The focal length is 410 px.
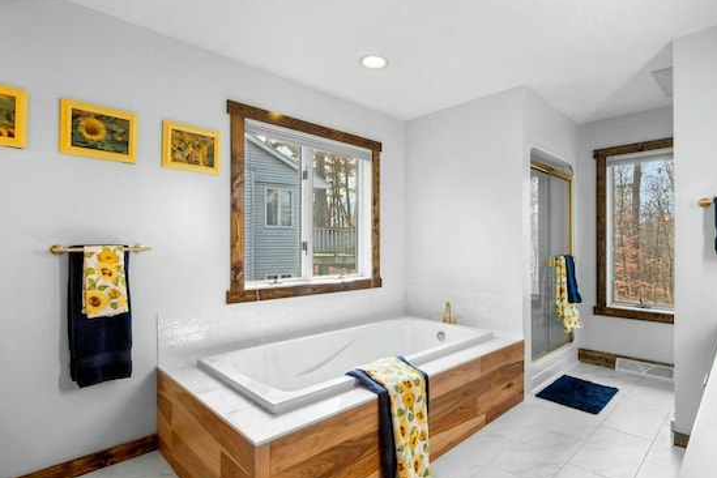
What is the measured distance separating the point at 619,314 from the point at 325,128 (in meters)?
3.20

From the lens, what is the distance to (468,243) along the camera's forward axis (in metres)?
3.41

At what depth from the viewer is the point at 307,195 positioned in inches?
128

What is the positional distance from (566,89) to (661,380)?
2.60 meters

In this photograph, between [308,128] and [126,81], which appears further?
[308,128]

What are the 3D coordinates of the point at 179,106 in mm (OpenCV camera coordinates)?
(-1091, -813, 2535)

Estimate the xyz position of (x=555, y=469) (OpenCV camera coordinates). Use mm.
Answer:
(1058, 1232, 2162)

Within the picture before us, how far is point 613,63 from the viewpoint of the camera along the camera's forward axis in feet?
8.76

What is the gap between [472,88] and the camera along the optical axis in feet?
10.2

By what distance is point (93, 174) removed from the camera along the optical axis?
2.24 meters

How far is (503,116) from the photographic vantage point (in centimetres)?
316

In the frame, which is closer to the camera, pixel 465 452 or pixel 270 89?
pixel 465 452

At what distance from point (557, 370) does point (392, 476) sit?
7.67 feet

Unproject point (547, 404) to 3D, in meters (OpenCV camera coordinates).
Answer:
(1.42, 1.23, 3.01)

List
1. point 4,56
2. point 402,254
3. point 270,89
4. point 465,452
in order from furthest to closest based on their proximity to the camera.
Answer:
1. point 402,254
2. point 270,89
3. point 465,452
4. point 4,56

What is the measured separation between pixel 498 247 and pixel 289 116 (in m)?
1.90

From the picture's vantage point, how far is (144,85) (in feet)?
7.88

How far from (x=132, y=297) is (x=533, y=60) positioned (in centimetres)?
288

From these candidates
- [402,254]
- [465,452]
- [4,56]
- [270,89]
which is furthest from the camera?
[402,254]

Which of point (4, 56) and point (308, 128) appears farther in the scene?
point (308, 128)

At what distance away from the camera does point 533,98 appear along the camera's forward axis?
3.21m

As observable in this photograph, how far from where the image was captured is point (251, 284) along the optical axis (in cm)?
295

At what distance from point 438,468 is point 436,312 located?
1.57m
